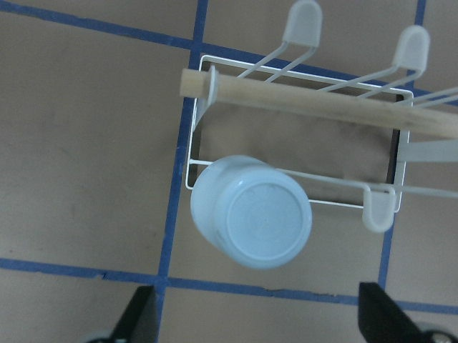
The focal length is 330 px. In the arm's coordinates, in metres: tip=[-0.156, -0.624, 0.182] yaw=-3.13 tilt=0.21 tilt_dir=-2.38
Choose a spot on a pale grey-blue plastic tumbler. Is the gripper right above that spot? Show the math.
Pale grey-blue plastic tumbler: pixel (252, 211)
Spot straight below the gripper: (216, 236)
Gap right in the picture ≈ 0.005 m
Gap up in the picture ≈ 0.036 m
Picture right, in the arm's axes = (cos(yaw), sin(yaw)) = (cos(-3.13), sin(-3.13)) = (-1.000, -0.012)
Picture up, in the arm's axes = (-sin(yaw), cos(yaw)) = (0.012, -1.000)
Move = gap right · picture right + gap up · picture up = 0.005 · (-1.000, -0.012) + 0.036 · (0.012, -1.000) = (-0.005, -0.036) m
Target = tip + move = (-0.156, -0.624) + (-0.005, -0.036) = (-0.161, -0.660) m
Length of the move = √((-0.005)² + (-0.036)²) = 0.036 m
Lined up (within 0.02 m)? 0.036 ≥ 0.02, so no
